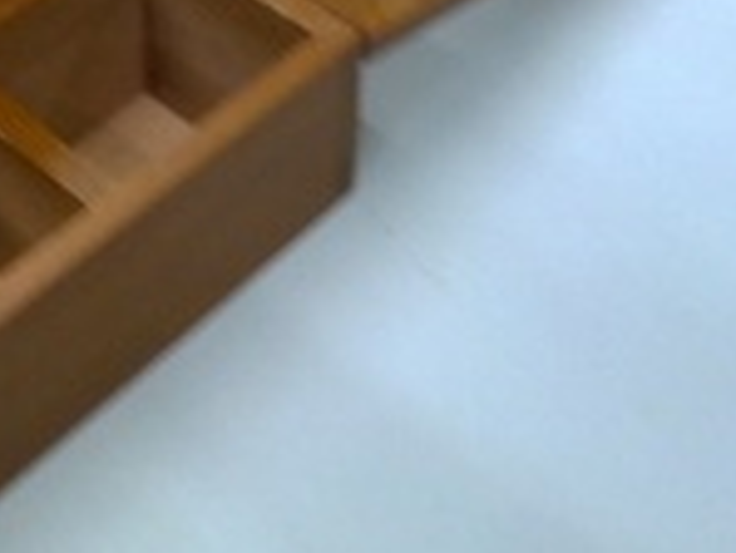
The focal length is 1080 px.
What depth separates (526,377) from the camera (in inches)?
9.43

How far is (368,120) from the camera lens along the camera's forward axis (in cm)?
28.4

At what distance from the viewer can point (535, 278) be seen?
0.838 ft

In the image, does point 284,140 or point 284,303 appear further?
point 284,303

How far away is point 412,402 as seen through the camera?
235 millimetres

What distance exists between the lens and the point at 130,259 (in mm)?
206

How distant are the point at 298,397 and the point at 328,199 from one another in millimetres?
52

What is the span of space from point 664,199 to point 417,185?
0.195 feet

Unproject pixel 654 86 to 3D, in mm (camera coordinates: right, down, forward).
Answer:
(74, -49, 294)

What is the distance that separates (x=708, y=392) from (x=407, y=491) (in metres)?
0.070

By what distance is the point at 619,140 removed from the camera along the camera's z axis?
28.2 cm

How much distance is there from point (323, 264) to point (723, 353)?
91 mm

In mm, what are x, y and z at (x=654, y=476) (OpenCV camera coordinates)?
(58, 42, 227)

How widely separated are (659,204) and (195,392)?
0.398 feet

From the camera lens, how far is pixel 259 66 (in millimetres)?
249

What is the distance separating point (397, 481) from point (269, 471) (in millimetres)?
27

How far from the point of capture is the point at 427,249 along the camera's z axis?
0.259 meters

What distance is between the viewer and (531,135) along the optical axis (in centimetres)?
28.2

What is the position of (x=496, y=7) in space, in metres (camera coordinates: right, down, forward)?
(0.035, -0.075, 0.311)
